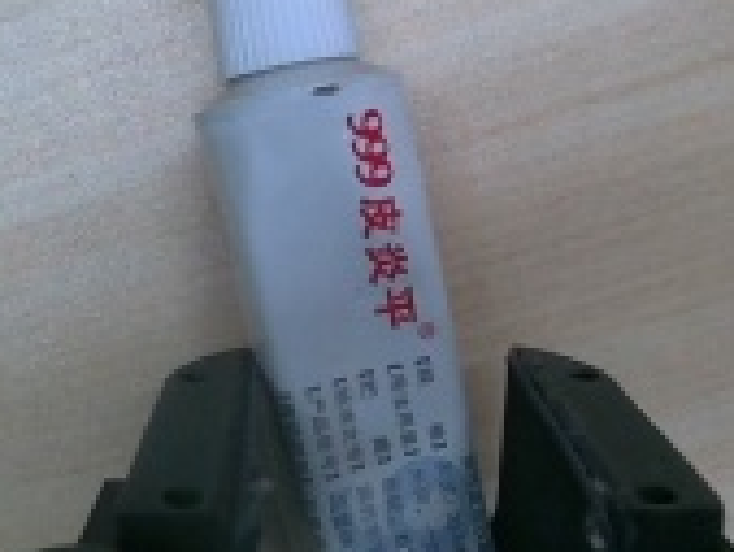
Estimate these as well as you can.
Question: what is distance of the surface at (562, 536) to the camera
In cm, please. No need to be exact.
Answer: 8 cm

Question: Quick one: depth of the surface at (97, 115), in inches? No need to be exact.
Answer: 4 in

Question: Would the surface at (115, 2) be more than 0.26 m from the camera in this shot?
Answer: no

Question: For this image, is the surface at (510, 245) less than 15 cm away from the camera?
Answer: yes

